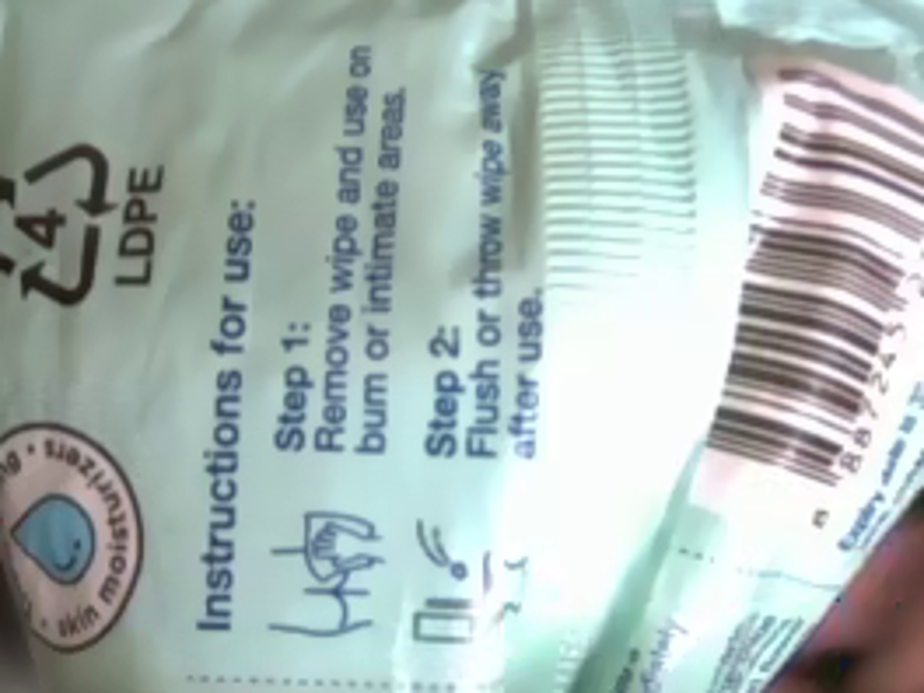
<question>Going by the picture, should the barcode be shifted left or right to make it less off-centre?
A) left B) right</question>
<answer>A</answer>
<question>If columns are counted from the image's right edge, is the barcode's column number minus the green wipes pack's negative or positive?
A) positive B) negative</question>
<answer>B</answer>
